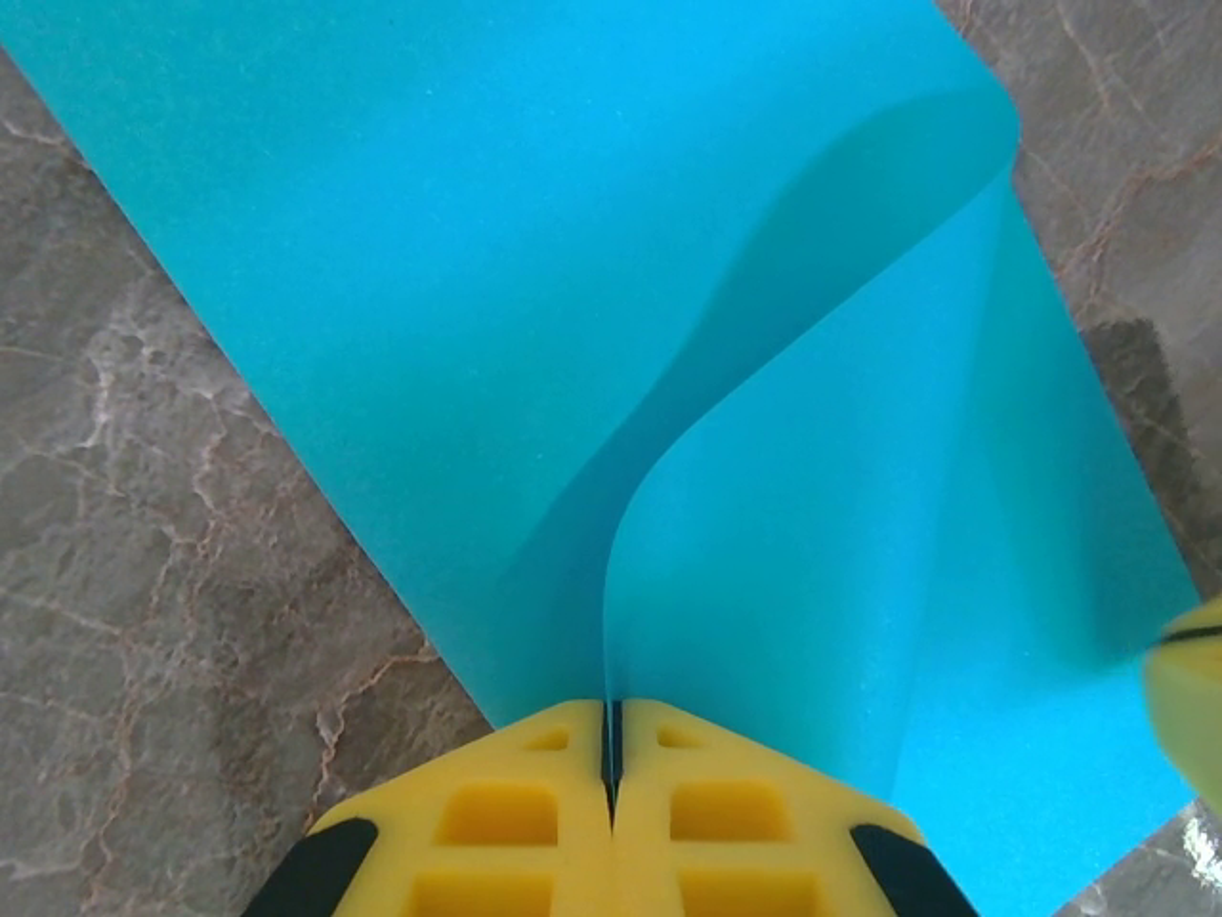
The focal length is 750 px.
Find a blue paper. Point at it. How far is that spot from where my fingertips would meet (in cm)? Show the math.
Where the fingertips would meet: at (611, 738), depth: about 9.4 cm
Blue paper: at (646, 316), depth: about 9.0 cm
Ahead = object depth - fingertip depth = 9.0 - 9.4 = -0.4 cm
Right of the fingertips: about 0.4 cm
Down from the fingertips: about -5.2 cm
Total distance = sqrt(ahead^2 + right^2 + down^2) = sqrt((-0.4)^2 + 0.4^2 + (-5.2)^2) = 5.2 cm
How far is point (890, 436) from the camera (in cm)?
9.8
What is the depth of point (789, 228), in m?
0.093
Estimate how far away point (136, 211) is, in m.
0.078
